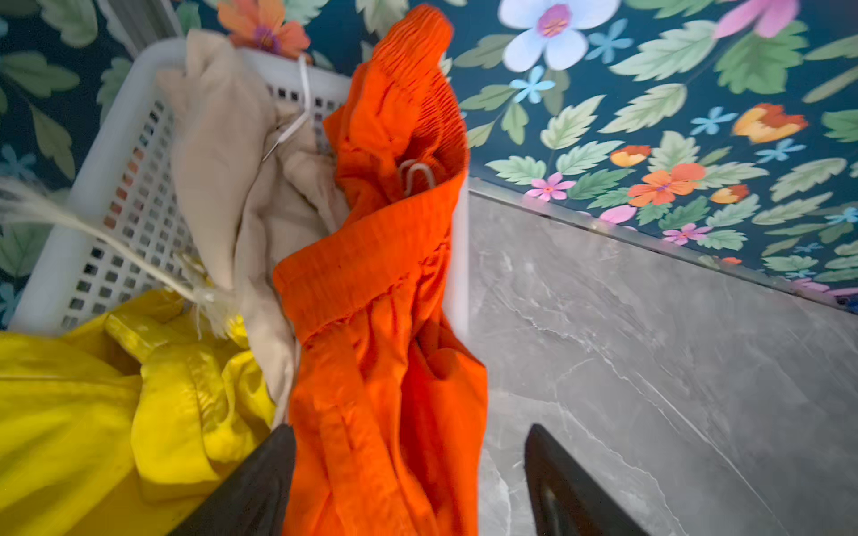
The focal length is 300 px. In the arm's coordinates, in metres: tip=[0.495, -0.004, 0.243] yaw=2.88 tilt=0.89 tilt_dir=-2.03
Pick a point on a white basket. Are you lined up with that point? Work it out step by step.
White basket: pixel (92, 209)
Where the gripper would land if lowered straight down: (379, 430)
Offset right in the image ≈ -0.183 m
Offset up in the image ≈ 0.121 m
Image right, in the arm's axes = (cos(yaw), sin(yaw)) = (cos(2.88), sin(2.88)) = (-0.966, 0.259)
Image up, in the arm's axes = (-sin(yaw), cos(yaw)) = (-0.259, -0.966)
Move = offset right · image right + offset up · image up = -0.183 · (-0.966, 0.259) + 0.121 · (-0.259, -0.966) = (0.145, -0.164) m
New position = tip + move = (0.495, -0.004) + (0.145, -0.164) = (0.640, -0.168) m
Distance to move = √(0.145² + (-0.164)²) = 0.219 m
Lined up (within 0.02 m)? 0.219 ≥ 0.02, so no
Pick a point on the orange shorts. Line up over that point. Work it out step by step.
Orange shorts: pixel (385, 278)
Where the gripper would land if lowered straight down: (379, 430)
Offset right in the image ≈ 0.003 m
Offset up in the image ≈ 0.084 m
Image right, in the arm's axes = (cos(yaw), sin(yaw)) = (cos(2.88), sin(2.88)) = (-0.966, 0.259)
Image up, in the arm's axes = (-sin(yaw), cos(yaw)) = (-0.259, -0.966)
Move = offset right · image right + offset up · image up = 0.003 · (-0.966, 0.259) + 0.084 · (-0.259, -0.966) = (-0.025, -0.080) m
New position = tip + move = (0.495, -0.004) + (-0.025, -0.080) = (0.470, -0.084) m
Distance to move = √((-0.025)² + (-0.080)²) = 0.084 m
Already lined up (within 0.02 m)? 0.084 ≥ 0.02, so no
